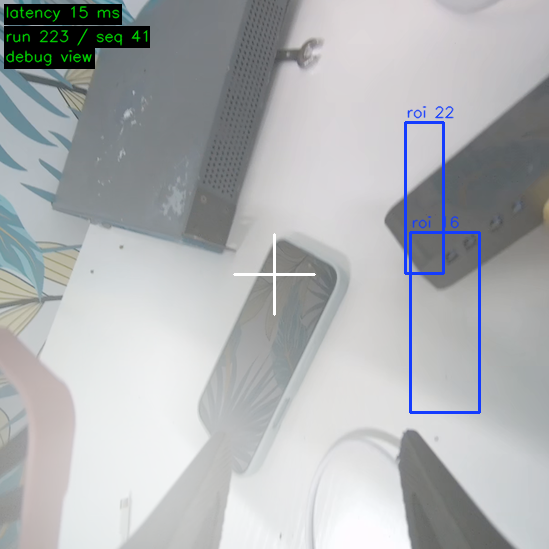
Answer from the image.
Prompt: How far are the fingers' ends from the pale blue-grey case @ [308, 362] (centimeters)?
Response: 10.5 cm

